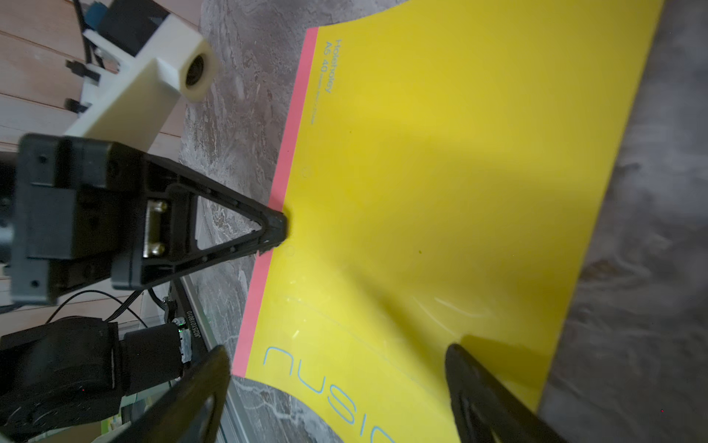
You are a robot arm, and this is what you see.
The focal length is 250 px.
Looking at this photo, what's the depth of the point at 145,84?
5.0 in.

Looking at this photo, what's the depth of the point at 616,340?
2.8 in.

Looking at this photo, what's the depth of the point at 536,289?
3.3 in.

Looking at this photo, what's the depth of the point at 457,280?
3.9 in.

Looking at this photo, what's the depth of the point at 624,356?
2.7 in.

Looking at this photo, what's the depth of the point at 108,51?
4.8 in.

